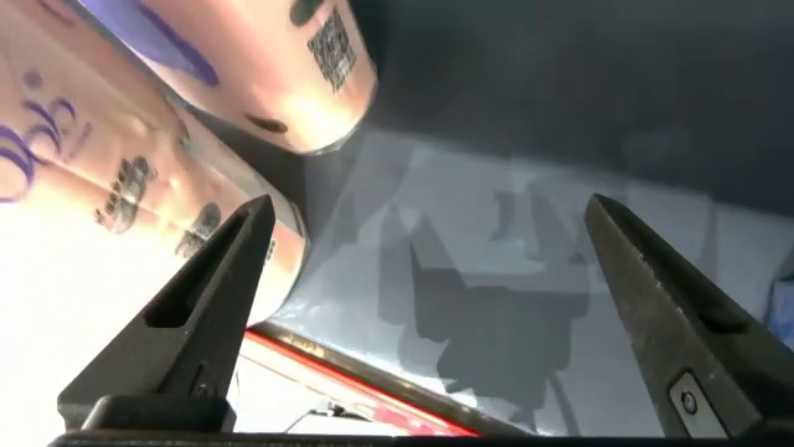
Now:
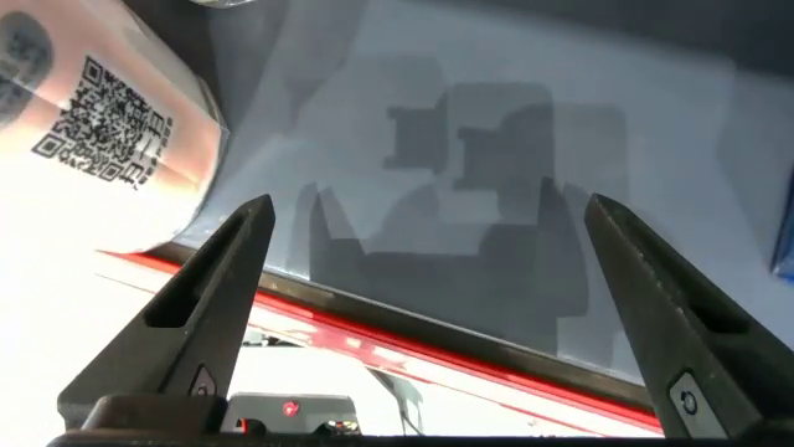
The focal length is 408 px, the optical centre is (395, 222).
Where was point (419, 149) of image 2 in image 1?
[452, 257]
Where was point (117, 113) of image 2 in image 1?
hidden
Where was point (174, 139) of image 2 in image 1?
[275, 252]
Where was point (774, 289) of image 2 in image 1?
hidden
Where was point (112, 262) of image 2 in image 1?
hidden
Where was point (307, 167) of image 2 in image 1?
[366, 268]
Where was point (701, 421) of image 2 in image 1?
on the gripper
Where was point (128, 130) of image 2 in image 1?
hidden
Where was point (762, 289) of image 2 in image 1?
hidden
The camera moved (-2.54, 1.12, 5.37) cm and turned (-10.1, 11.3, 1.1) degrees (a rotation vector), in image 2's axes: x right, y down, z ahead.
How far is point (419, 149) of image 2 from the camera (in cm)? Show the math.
In image 1: (452, 257)
Lens distortion: small
Corrected for the turn = (452, 257) rotated by (10.1, -11.3, -1.1) degrees = (371, 184)
Parallax in x = 371 - 419 = -48 px
Pixels from centre = 371 - 395 = -24 px
Depth = (focal length * move right - pixels from centre * move ahead) / parallax = (408 * (-2.54) - (-24) * 5.37) / (-48) = (-1036.32 - (-128.88)) / (-48) = -907.44 / (-48) = 18.9 cm
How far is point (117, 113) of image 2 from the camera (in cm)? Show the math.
In image 1: hidden, so can't triangulate
Estimated depth ~ 12.5 cm
